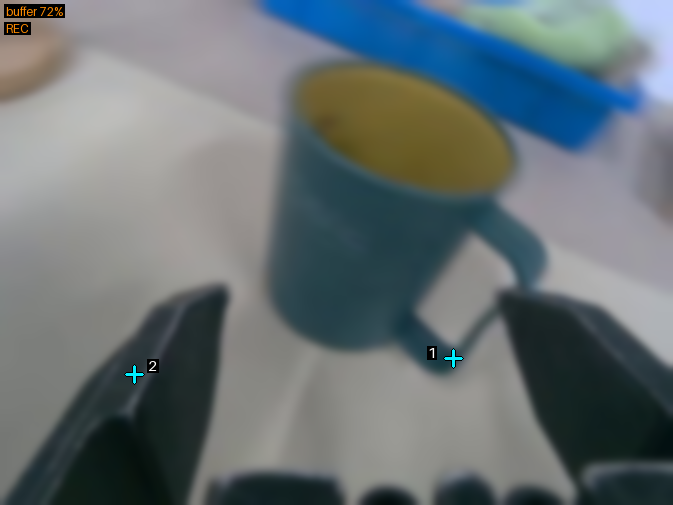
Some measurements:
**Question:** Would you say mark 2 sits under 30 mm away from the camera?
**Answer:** Nope.

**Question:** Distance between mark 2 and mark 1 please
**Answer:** Roughly 130 mm.

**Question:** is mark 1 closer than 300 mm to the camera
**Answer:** Yep.

